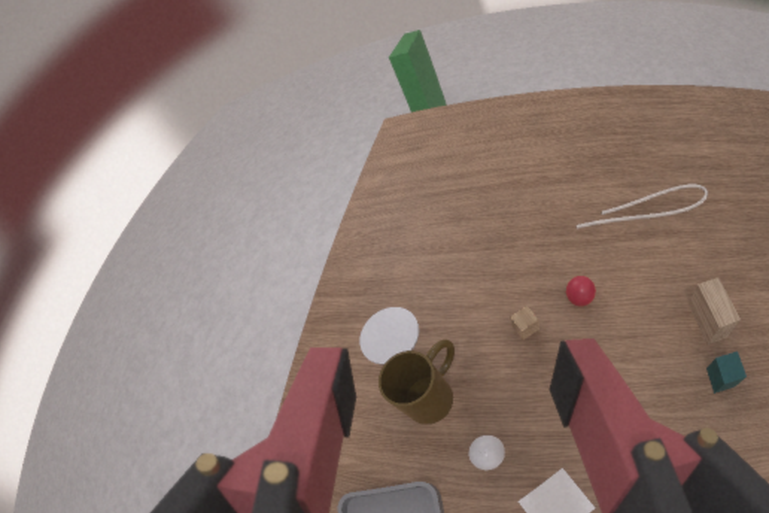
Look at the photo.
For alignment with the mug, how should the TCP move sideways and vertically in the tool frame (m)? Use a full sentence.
Centering the claw on the mug means moving it 0.018 m left and 0.256 m down.
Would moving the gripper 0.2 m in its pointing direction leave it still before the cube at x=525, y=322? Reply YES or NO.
YES.
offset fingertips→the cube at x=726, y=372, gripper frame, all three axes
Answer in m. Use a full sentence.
Expressed in the hand's own frame, the displacement to the cube at x=726, y=372 is 0.332 m right, 0.162 m down and 0.148 m forward.
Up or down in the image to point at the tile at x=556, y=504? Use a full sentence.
In image space, the end effector points at the tile at x=556, y=504 after moving down.
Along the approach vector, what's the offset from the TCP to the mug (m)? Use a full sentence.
Ignoring sideways offset, the mug is ahead of the fingertips along the gripper's axis by 0.278 m.
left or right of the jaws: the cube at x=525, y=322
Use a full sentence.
Aligning the TCP with the cube at x=525, y=322 requires a shift to the right.
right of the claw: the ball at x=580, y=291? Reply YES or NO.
YES.
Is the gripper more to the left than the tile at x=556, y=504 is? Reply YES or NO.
YES.
